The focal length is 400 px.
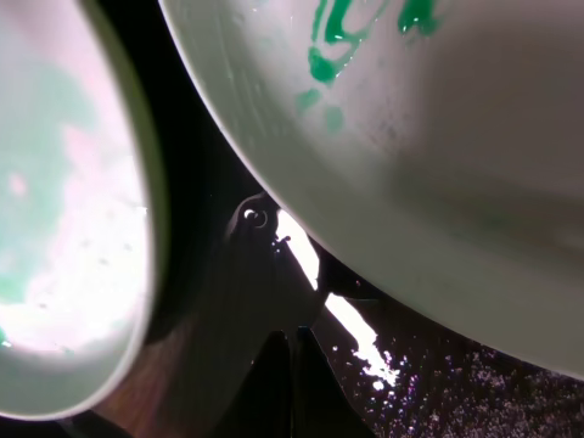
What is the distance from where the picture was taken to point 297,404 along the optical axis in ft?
0.209

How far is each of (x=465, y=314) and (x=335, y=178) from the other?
0.147ft

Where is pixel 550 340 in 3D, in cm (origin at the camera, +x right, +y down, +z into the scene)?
(5.9, 2.8, 9.1)

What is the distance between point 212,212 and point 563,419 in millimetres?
109

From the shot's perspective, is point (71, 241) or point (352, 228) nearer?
point (352, 228)

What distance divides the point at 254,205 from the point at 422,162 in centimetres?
4.5

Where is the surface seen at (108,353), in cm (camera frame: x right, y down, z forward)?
(-6.6, 4.8, 14.0)

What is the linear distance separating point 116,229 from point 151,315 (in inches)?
1.17

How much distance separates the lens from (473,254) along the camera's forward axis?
9.7 cm

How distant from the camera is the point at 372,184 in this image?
0.319 ft

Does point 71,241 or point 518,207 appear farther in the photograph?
point 71,241

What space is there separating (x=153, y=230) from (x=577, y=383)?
11.8 centimetres

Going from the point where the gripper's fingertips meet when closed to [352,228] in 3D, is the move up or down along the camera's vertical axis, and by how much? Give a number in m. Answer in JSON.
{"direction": "up", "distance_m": 0.032}

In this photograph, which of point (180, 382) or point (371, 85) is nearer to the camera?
point (371, 85)

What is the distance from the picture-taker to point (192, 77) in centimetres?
9.3

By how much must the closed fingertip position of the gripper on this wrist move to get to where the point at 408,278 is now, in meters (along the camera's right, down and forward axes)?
(0.030, -0.020, 0.002)

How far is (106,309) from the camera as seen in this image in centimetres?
13.4

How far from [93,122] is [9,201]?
50mm

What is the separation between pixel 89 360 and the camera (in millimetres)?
145

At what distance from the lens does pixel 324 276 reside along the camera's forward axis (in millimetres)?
108

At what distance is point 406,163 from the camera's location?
94 mm

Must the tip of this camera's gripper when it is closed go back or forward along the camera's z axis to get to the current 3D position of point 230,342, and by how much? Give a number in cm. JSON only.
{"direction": "forward", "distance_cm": 3.1}

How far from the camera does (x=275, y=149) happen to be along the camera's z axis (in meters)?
0.096

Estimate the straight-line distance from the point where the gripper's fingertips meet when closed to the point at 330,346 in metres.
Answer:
0.023

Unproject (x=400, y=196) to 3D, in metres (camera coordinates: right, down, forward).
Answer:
(0.027, -0.006, 0.097)
